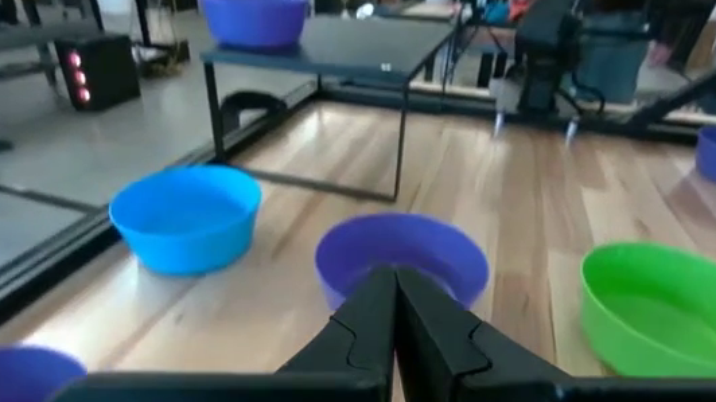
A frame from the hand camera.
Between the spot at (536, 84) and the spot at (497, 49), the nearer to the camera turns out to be the spot at (536, 84).
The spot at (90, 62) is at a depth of 2.6m.
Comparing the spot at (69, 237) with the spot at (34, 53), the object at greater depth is the spot at (34, 53).
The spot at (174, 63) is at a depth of 3.4m.
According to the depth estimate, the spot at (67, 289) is 0.3m from the camera.
